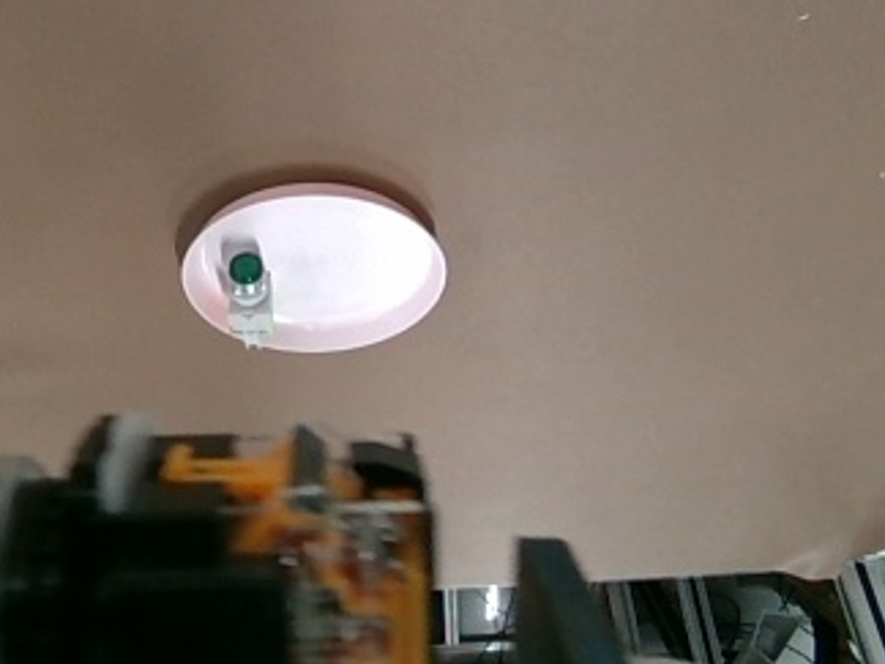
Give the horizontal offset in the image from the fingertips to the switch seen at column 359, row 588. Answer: right by 1.8 centimetres
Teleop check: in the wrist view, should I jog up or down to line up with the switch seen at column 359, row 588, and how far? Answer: up by 1.6 centimetres
